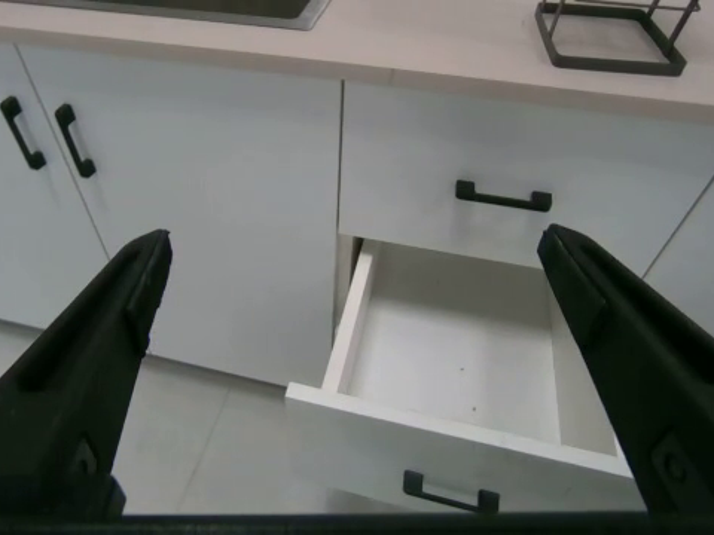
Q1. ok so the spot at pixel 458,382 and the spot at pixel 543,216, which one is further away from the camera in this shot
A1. the spot at pixel 458,382

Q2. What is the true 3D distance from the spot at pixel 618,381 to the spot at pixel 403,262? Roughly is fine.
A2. approx. 726 millimeters

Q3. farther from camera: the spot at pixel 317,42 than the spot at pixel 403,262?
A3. nope

